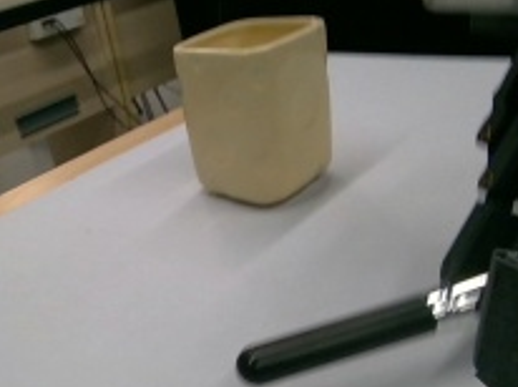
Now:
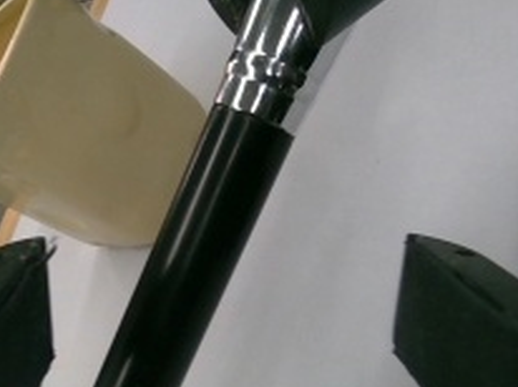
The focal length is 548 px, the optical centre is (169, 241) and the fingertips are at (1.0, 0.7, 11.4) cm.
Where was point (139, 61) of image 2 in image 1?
[326, 98]
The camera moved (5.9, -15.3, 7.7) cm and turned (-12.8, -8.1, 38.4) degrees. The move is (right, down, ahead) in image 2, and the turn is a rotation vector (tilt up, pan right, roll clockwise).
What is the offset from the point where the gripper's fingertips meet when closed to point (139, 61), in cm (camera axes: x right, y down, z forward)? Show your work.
Same point in image 1: (326, 98)
Lens distortion: small
Without the rotation = (326, 98) rotated by (12.8, 8.1, -38.4) degrees = (242, -151)
Parallax in y = -151 - 61 = -212 px
Pixels from centre = -151 - 241 = -392 px
Depth = (focal length · move down - pixels from centre · move ahead) / parallax = (548 · (-15.3) - (-392) · 7.7) / (-212) = (-8384.4 - (-3018.4)) / (-212) = -5366 / (-212) = 25.3 cm
Right of the camera = (x - centre x) · depth / focal length = (139 - 169) · 25.3 / 548 = -1.4 cm
Down from the camera = (y - centre y) · depth / focal length = (61 - 241) · 25.3 / 548 = -8.3 cm
Offset = (right, down, depth) - fingertips = (-1.4, -8.3, 25.3) - (1.0, 0.7, 11.4) = (-2.4, -9.0, 13.9) cm
Between the fingers? no
